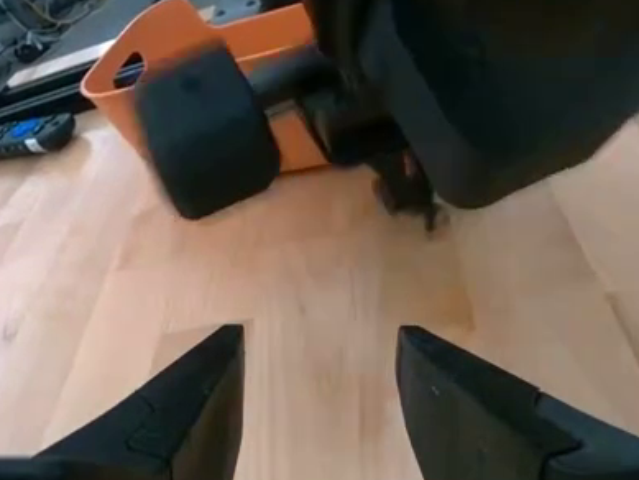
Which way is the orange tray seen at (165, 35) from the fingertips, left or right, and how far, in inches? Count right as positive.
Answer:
-3.7
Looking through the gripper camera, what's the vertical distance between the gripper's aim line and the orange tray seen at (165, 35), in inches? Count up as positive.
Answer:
2.8
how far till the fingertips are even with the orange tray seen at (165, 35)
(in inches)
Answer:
11.9
